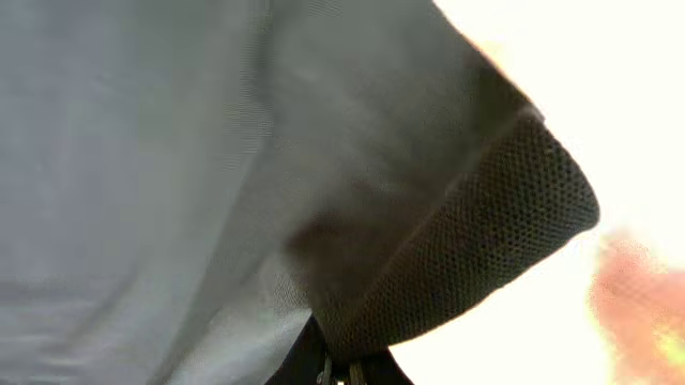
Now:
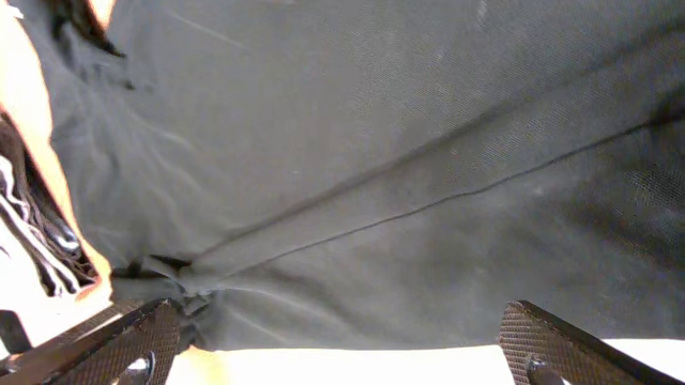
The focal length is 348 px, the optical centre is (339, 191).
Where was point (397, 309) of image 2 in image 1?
[182, 287]
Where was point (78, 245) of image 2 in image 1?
out of view
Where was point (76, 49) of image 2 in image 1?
out of view
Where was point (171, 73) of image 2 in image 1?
out of view
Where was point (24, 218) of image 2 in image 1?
out of view
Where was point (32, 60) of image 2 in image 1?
out of view
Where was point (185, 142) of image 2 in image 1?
out of view
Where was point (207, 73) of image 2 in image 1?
out of view
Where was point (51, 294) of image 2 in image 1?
out of view
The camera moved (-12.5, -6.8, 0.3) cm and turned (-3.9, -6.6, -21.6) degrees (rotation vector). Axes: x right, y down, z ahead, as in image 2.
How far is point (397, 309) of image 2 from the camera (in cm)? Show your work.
Match in image 1: (182, 287)
Lens distortion: small
Corrected for the turn = (182, 287) rotated by (3.9, 6.6, 21.6) degrees = (210, 205)
Parallax in x = 210 - 397 = -187 px
Pixels from centre = 210 - 339 = -129 px
Depth = (focal length * move right - pixels from centre * move ahead) / parallax = (348 * (-12.5) - (-129) * 0.3) / (-187) = (-4350 - (-38.7)) / (-187) = -4311.3 / (-187) = 23.1 cm
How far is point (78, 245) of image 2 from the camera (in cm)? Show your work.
Match in image 1: out of view, so can't triangulate
Estimated depth: about 53.1 cm
